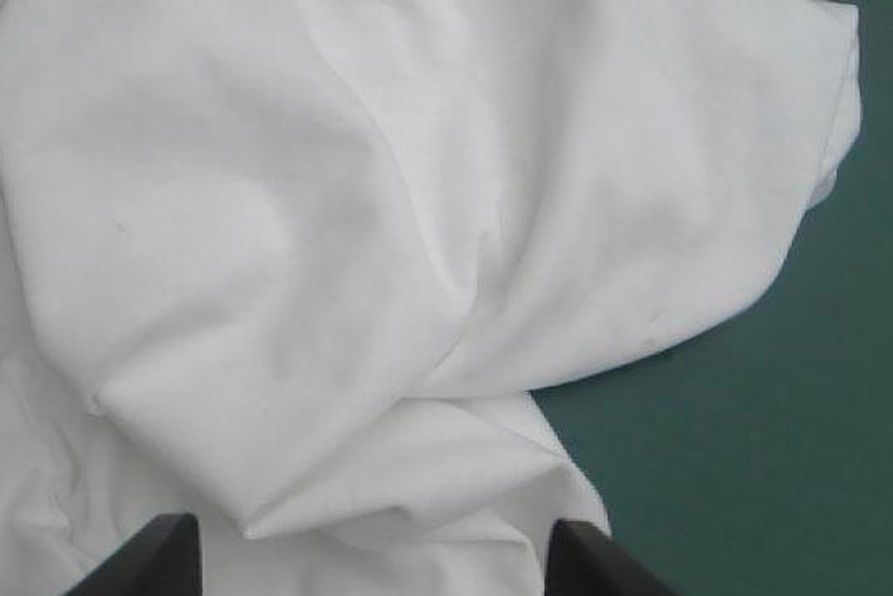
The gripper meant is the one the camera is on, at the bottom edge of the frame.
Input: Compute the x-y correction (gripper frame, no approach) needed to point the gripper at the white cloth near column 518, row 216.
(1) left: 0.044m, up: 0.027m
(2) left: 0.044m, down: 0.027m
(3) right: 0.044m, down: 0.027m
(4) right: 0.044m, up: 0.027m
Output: 4
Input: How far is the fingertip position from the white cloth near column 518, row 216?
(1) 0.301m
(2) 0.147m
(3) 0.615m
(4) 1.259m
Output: 2
